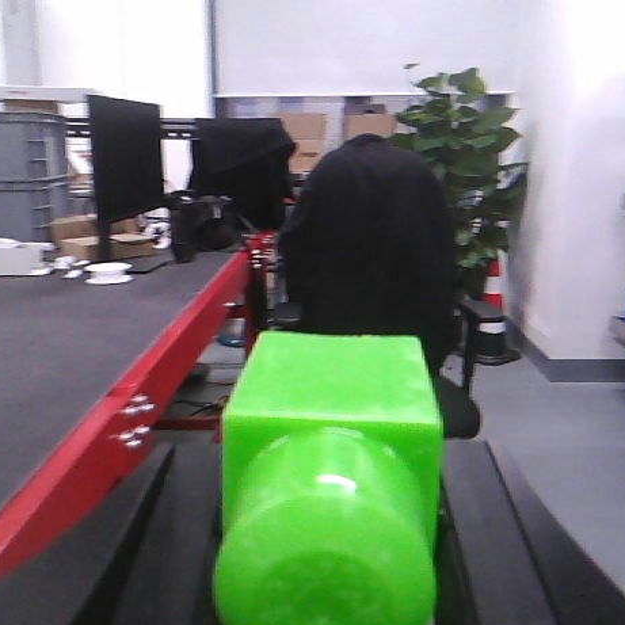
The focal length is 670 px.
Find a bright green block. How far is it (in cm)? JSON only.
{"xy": [331, 437], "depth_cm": 9.0}
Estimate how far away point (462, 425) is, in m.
2.048
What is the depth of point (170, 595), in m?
0.080
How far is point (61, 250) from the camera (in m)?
1.868
